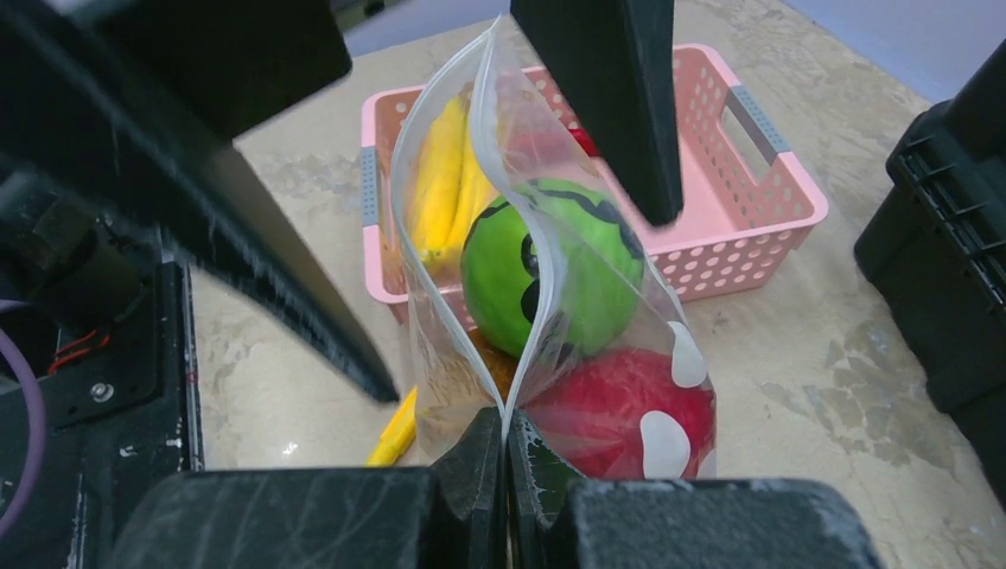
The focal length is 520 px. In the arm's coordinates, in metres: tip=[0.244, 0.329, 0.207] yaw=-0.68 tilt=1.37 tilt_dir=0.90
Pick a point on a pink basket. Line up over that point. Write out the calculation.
Pink basket: pixel (752, 213)
Going straight down, the gripper lands at: (503, 417)
Gap right in the picture ≈ 0.186 m
Gap up in the picture ≈ 0.224 m
Picture right, in the arm's axes = (cos(yaw), sin(yaw)) = (cos(-0.68), sin(-0.68)) = (0.778, -0.629)
Picture up, in the arm's axes = (-sin(yaw), cos(yaw)) = (0.629, 0.778)
Move = gap right × picture right + gap up × picture up = 0.186 × (0.778, -0.629) + 0.224 × (0.629, 0.778) = (0.286, 0.057) m
New position = tip + move = (0.244, 0.329) + (0.286, 0.057) = (0.530, 0.386) m
Length of the move = √(0.286² + 0.057²) = 0.292 m
Already lined up (within 0.02 m)? 0.292 ≥ 0.02, so no
